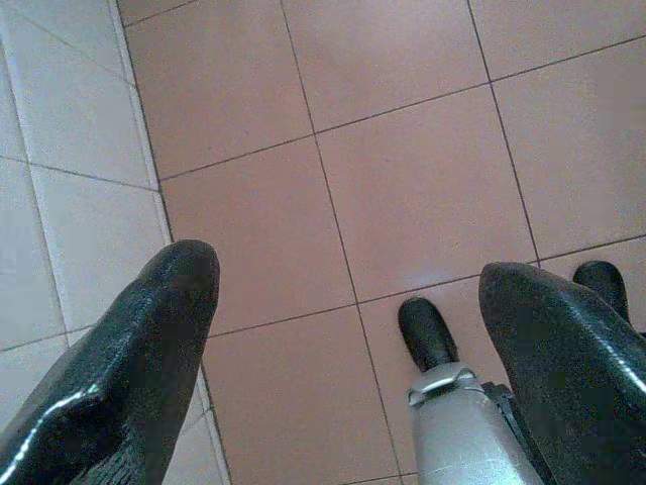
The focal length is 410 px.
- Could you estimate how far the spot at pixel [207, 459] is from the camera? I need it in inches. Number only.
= 28.2
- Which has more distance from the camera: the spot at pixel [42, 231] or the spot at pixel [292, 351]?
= spot at pixel [292, 351]
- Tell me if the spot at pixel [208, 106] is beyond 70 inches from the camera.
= No
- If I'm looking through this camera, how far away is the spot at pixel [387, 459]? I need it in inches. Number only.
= 27.6
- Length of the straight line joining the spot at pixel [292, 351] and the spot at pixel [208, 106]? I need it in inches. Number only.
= 18.0
